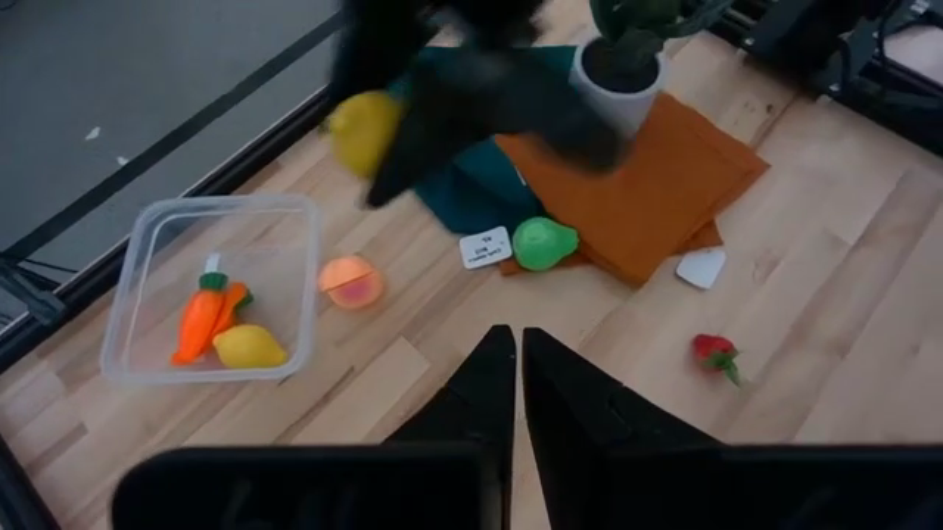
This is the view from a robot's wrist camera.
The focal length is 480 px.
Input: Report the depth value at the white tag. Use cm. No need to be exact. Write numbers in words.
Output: Forty-nine centimetres
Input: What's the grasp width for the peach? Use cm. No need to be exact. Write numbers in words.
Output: Six centimetres
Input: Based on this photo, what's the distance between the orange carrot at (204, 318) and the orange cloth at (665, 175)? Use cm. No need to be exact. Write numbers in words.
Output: Forty-eight centimetres
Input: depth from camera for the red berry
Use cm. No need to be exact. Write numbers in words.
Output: Forty-two centimetres
